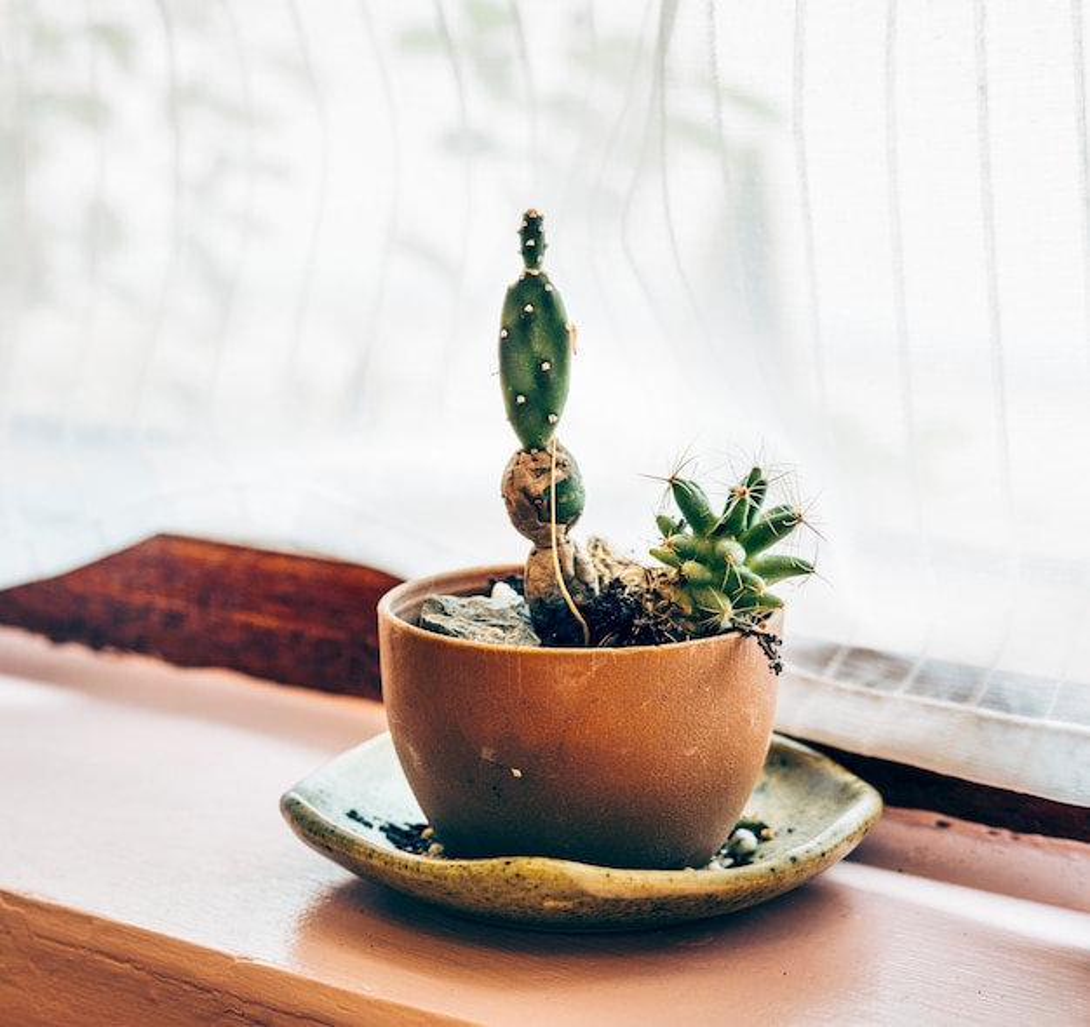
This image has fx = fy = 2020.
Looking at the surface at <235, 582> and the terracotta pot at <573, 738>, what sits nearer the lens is the terracotta pot at <573, 738>.
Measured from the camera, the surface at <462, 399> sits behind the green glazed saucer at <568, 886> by 12.2 centimeters.
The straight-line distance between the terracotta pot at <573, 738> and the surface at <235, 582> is 22.9 centimeters.
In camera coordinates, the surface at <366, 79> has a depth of 58.4 centimeters.
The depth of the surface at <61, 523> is 65.6 centimeters.
